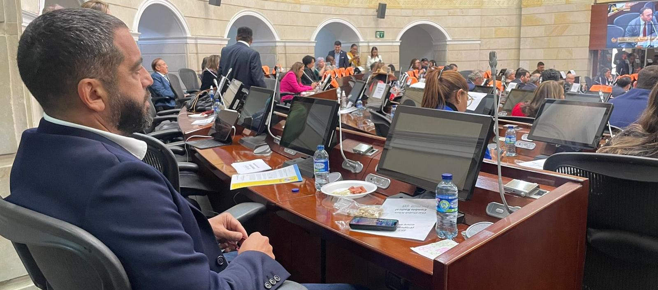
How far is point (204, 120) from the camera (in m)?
4.03
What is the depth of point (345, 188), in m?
1.88
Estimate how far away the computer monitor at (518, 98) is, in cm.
468.4
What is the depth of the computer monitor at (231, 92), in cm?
416.4
